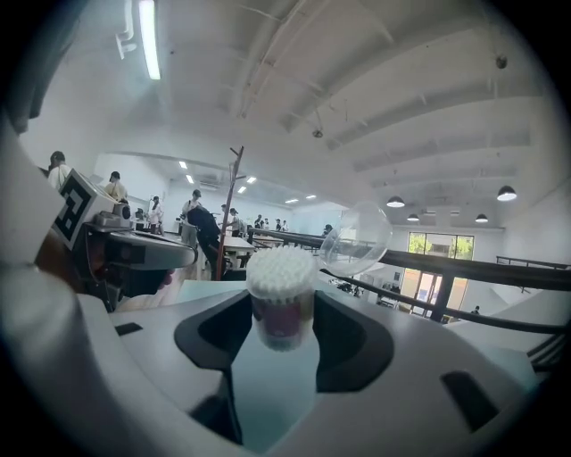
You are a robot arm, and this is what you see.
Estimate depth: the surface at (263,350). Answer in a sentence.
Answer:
The depth of the surface at (263,350) is 0.282 metres.
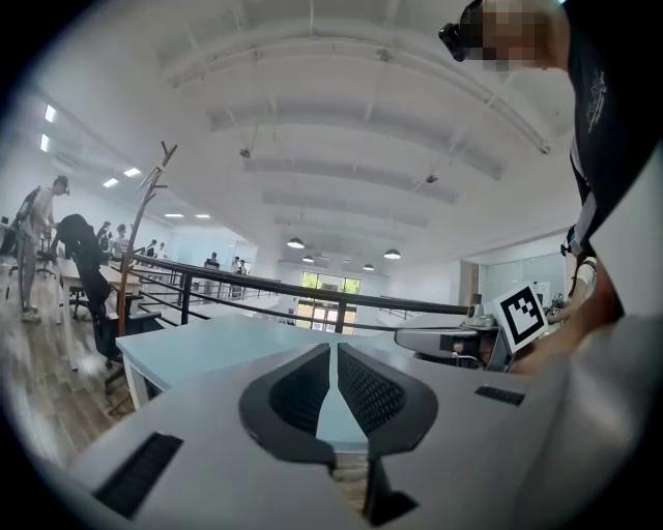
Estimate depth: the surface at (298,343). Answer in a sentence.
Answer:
The depth of the surface at (298,343) is 0.750 metres.
